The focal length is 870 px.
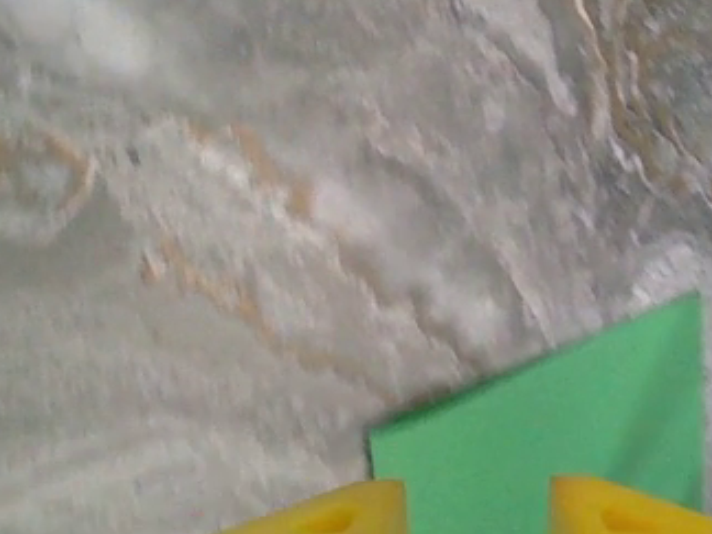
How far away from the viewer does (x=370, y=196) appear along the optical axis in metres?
0.15

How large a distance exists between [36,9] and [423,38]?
6.3 cm

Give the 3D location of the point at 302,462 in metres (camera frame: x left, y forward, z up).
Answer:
(0.009, 0.156, -0.034)

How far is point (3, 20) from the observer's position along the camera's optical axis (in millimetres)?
117

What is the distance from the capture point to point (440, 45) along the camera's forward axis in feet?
0.50

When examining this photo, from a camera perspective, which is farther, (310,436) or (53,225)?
(310,436)

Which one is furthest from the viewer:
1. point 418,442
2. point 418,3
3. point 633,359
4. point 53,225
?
point 633,359

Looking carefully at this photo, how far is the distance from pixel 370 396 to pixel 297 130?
51 mm

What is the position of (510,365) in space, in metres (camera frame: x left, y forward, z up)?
(-0.032, 0.178, -0.020)

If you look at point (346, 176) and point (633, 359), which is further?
point (633, 359)

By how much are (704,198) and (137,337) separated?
0.448 ft

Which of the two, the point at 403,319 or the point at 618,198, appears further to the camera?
the point at 618,198

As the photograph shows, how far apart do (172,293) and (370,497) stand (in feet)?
0.20

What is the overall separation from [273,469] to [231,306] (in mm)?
31

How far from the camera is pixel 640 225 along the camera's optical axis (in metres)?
0.19

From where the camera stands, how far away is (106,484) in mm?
139

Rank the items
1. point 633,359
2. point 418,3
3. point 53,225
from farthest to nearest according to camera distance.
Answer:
point 633,359
point 418,3
point 53,225

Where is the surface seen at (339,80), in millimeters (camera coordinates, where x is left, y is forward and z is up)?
(3, 144, 31)

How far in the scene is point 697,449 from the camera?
0.718 feet

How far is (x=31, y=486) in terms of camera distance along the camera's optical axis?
0.13 metres

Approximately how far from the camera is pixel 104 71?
125 mm

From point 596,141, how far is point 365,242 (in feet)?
0.19

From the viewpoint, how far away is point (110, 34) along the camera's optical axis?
0.12 m
